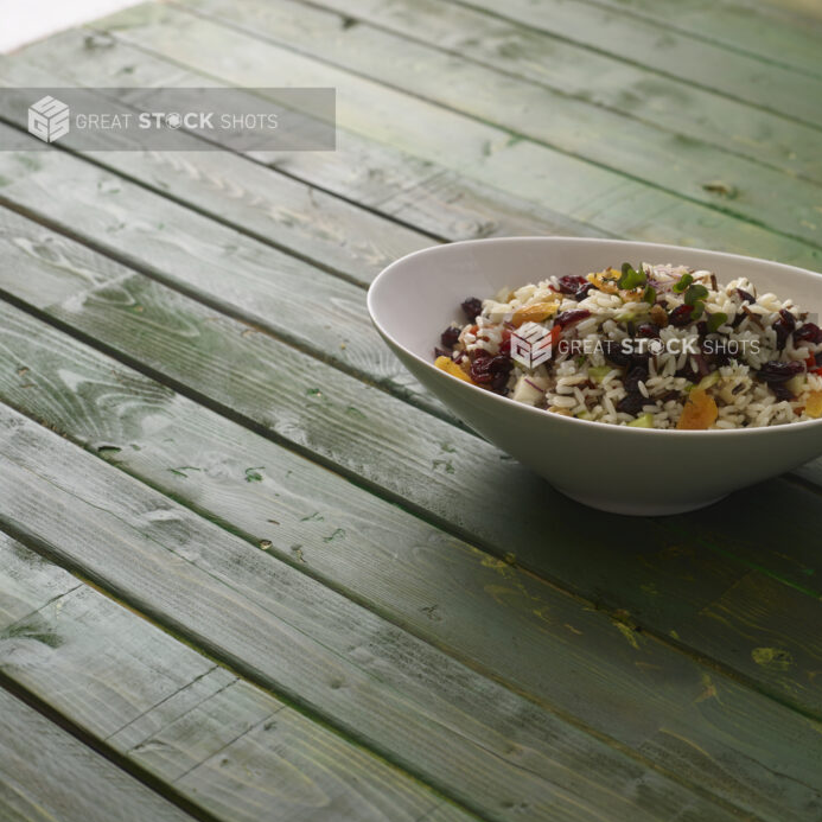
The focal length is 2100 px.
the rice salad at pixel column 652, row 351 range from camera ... 0.813 meters
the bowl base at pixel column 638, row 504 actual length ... 0.068 meters
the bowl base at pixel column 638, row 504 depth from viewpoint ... 0.842 meters
